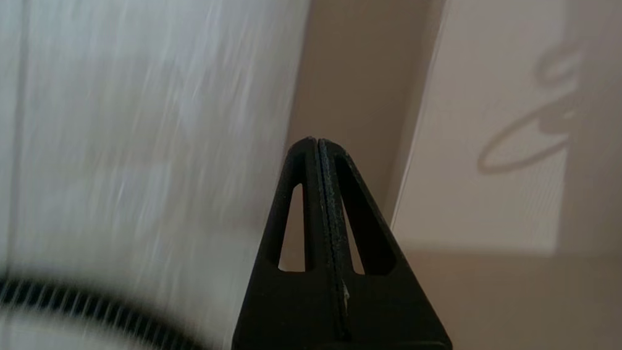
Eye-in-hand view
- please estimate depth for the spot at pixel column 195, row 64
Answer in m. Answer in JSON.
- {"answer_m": 0.210}
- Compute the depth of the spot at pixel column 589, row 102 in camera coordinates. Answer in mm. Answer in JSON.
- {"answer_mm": 292}
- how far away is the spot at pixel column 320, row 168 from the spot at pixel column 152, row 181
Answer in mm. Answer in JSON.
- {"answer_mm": 148}
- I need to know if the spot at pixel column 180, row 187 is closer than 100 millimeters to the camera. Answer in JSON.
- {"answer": false}
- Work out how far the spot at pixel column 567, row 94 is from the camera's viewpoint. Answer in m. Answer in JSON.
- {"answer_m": 0.285}
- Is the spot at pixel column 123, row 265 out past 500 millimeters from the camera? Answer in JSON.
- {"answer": false}
